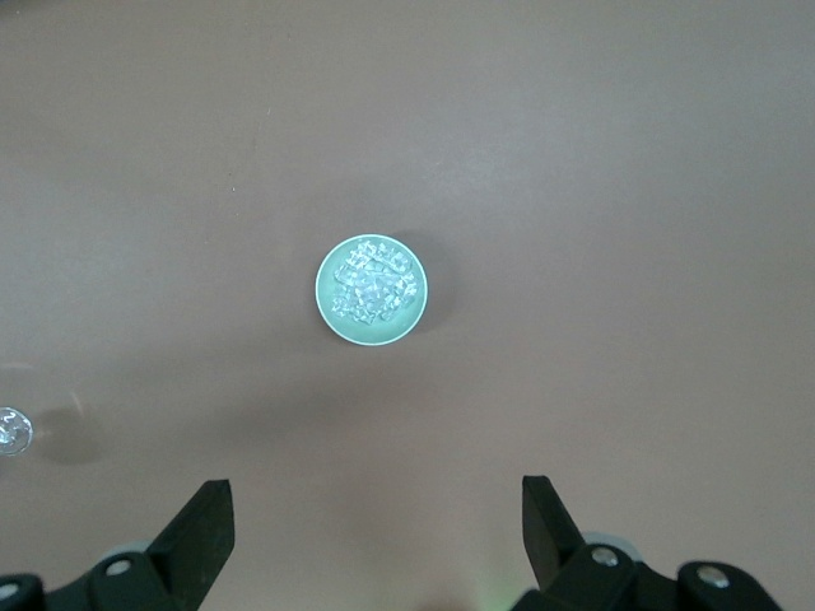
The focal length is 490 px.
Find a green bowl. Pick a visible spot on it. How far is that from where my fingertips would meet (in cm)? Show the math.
Where the fingertips would meet: pixel (378, 486), depth ≈ 16.4 cm
Green bowl: pixel (377, 334), depth ≈ 61.3 cm
Forward = object depth - fingertip depth = 61.3 - 16.4 = 44.9 cm
Right of the fingertips ≈ -3.0 cm
Down from the fingertips ≈ -2.7 cm
Distance = √(forward² + right² + down²) = √(44.9² + (-3.0)² + (-2.7)²) = 45.1 cm
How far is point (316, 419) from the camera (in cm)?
66.7
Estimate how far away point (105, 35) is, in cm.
60.2
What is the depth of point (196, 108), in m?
0.612
